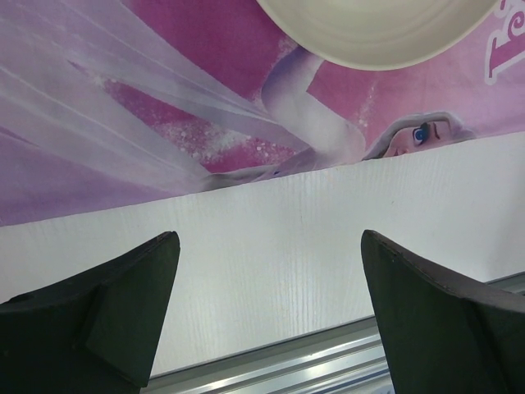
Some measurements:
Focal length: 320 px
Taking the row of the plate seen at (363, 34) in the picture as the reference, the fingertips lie below it.
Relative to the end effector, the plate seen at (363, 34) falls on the right.
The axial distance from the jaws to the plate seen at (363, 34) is 11.9 centimetres.
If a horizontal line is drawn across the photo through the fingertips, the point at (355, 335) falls below it.
